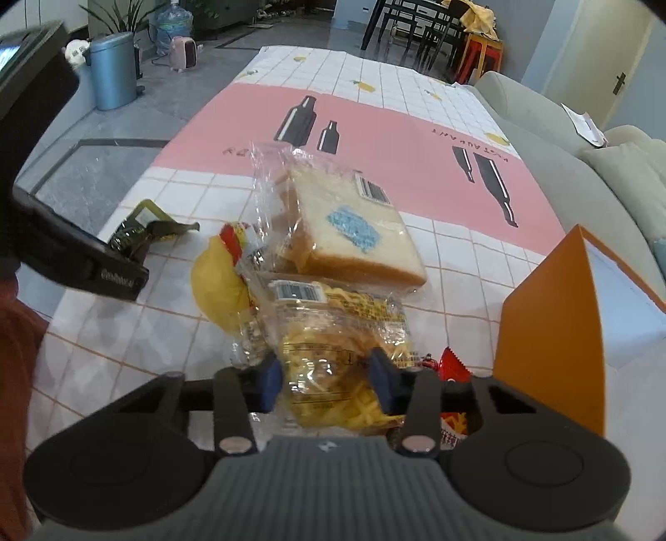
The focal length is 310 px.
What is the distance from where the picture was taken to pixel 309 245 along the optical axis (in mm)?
188

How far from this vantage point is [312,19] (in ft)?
11.08

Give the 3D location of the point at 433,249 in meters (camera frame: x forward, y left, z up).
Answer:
(0.294, -0.102, 0.031)

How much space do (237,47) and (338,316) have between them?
2.69 meters

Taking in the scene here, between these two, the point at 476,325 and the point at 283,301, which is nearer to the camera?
the point at 283,301

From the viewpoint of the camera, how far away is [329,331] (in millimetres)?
136

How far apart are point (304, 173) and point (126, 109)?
1.55 m

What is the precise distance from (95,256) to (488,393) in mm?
167

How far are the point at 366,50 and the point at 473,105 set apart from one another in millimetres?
2617

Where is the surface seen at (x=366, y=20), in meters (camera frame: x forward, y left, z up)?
(3.226, -0.520, 3.669)

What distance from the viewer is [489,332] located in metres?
0.25

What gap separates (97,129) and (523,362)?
1649 mm

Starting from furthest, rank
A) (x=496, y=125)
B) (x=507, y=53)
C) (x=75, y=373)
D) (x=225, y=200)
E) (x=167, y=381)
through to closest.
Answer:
(x=507, y=53)
(x=496, y=125)
(x=225, y=200)
(x=75, y=373)
(x=167, y=381)

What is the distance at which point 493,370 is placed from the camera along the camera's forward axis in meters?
0.23

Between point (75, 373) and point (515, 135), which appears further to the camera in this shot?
point (515, 135)

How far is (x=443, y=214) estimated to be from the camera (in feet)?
1.09

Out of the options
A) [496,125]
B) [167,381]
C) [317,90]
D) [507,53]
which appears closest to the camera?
[167,381]

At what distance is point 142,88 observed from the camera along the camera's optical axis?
123.0 centimetres

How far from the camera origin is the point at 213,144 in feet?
1.10

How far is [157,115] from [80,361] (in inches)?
54.23

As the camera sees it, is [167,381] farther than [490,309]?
No

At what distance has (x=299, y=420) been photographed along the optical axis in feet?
0.41

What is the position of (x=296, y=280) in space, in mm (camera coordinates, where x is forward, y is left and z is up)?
(150, 16, 0)
